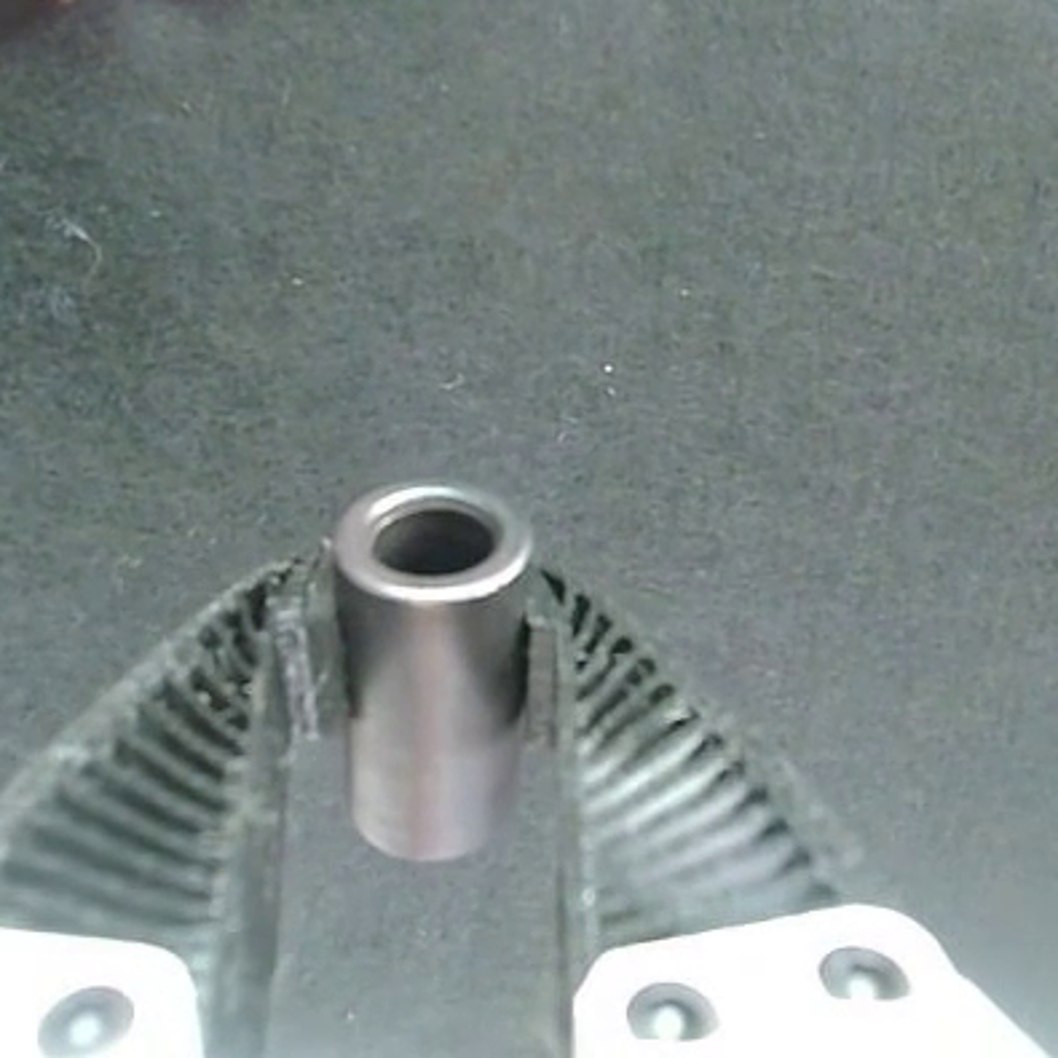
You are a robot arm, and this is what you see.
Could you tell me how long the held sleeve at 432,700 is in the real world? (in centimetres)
4.2 centimetres
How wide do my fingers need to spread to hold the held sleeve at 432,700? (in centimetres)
1.8 centimetres
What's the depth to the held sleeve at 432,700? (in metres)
0.121 metres
